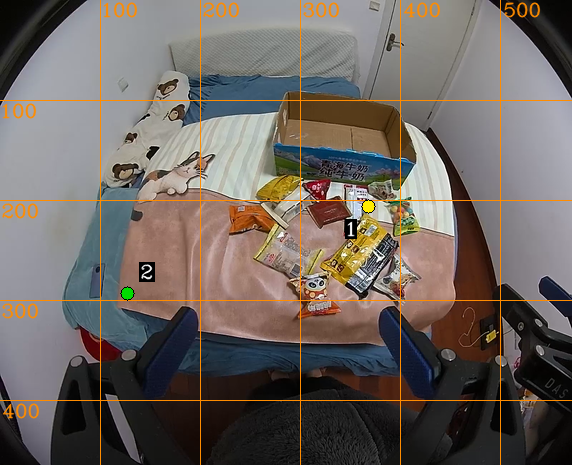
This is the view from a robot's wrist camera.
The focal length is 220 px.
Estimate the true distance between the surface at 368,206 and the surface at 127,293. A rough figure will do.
The distance is about 76 cm.
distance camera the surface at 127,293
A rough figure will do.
It's 50 cm away.
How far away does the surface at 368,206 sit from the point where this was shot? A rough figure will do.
Roughly 62 cm.
